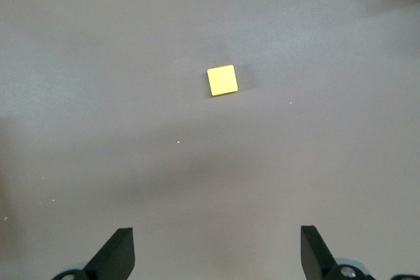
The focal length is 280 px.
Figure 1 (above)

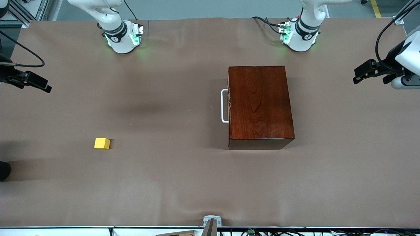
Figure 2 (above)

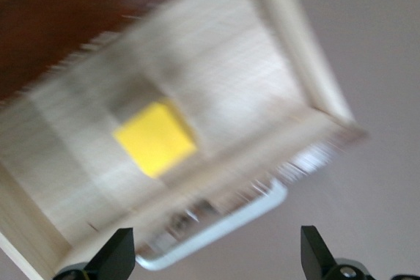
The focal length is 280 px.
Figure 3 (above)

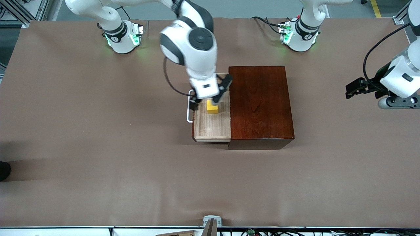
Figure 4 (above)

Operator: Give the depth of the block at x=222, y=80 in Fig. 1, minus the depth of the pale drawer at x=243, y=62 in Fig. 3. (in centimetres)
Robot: 25.0 centimetres
